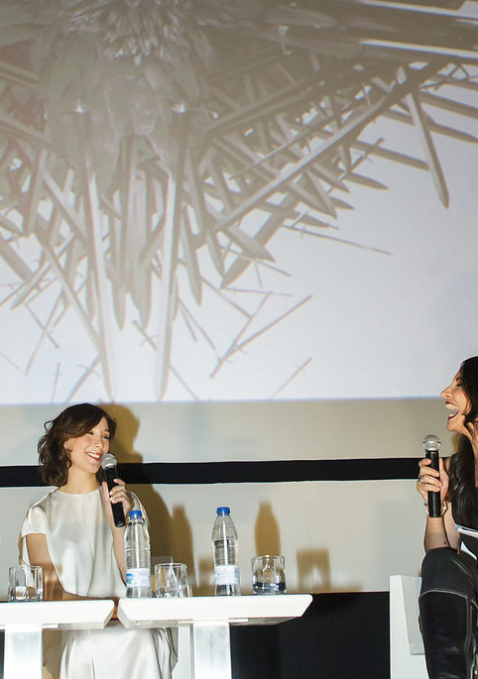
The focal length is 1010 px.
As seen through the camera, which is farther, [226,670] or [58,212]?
[58,212]

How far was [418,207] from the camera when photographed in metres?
3.11

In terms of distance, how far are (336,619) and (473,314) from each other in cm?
98

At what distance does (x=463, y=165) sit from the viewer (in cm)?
316

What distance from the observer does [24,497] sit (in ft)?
9.47

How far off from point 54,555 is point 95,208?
1049 millimetres

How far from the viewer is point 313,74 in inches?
123

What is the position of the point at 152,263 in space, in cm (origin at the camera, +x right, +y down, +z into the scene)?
(-26, -23, 299)

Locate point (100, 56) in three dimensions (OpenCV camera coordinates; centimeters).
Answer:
(-43, -88, 307)

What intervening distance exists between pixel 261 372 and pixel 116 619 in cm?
97

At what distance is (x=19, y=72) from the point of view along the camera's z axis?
9.88 ft

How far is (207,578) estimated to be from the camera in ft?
9.63

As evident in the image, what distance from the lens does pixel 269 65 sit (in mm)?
3124

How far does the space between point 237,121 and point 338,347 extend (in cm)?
75

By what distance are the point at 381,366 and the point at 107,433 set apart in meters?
0.86

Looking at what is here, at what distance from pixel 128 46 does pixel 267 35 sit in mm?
438

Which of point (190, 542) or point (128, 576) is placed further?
point (190, 542)

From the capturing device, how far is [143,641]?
2273 mm

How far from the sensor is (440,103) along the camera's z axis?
3186 mm

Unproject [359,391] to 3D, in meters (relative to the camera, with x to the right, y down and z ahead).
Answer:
(0.35, 0.15, 2.98)

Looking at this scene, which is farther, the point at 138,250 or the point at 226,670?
the point at 138,250
